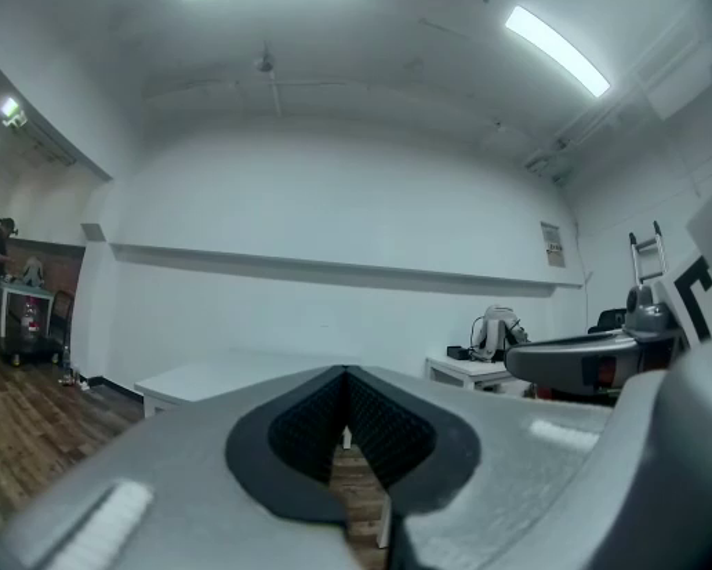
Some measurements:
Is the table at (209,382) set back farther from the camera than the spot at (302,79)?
No
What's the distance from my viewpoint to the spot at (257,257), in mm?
1437
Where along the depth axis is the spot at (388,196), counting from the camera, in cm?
164.4
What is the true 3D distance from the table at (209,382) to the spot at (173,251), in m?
1.402
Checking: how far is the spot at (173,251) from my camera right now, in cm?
140.3
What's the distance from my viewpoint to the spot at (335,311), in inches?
62.7
